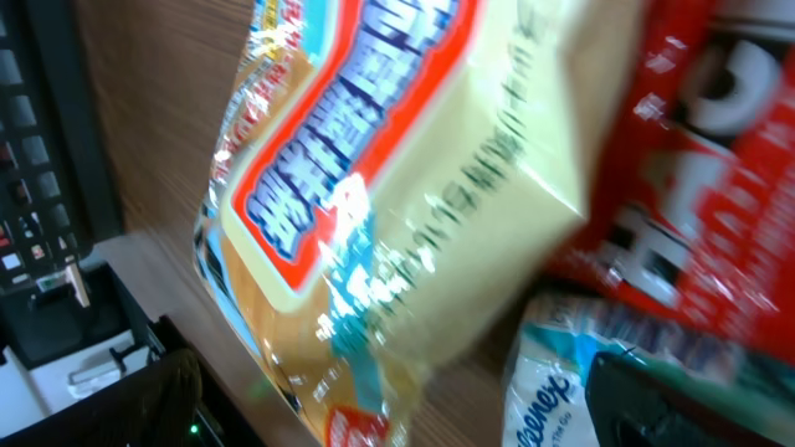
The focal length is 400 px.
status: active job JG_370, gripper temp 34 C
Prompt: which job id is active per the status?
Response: JG_370

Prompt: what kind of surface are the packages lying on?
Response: They're lying on a brown wood-look tabletop.

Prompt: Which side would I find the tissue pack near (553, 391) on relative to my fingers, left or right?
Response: right

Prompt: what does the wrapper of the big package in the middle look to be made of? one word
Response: Plastic

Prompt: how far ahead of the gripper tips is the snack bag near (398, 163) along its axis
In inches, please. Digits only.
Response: 0.6

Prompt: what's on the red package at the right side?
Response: It has black and white shapes printed on it, like a cartoon face.

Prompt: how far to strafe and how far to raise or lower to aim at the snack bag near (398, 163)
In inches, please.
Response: 0.0 right / 1.8 up

